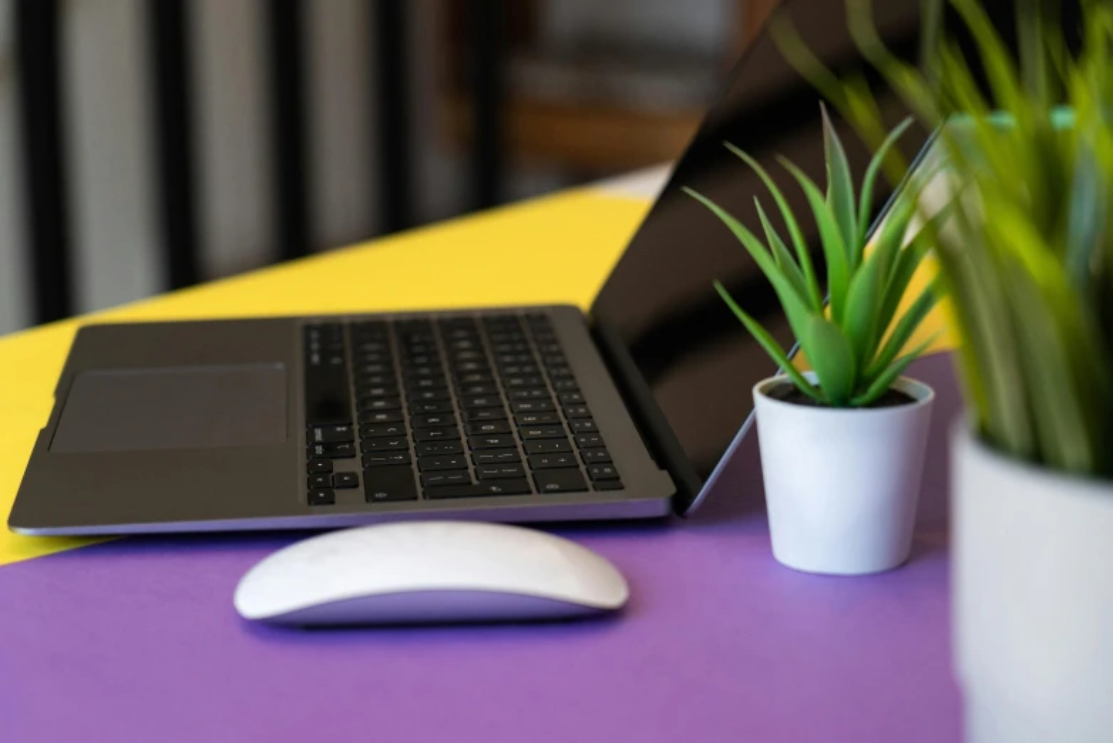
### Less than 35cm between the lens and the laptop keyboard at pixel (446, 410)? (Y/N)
N

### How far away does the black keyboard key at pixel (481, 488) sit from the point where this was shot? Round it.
~69cm

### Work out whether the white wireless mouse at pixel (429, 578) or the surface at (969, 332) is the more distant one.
the white wireless mouse at pixel (429, 578)

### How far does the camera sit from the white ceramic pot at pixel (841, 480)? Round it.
~65cm

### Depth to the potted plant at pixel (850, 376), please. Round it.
~65cm

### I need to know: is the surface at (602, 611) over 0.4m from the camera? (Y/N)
Y

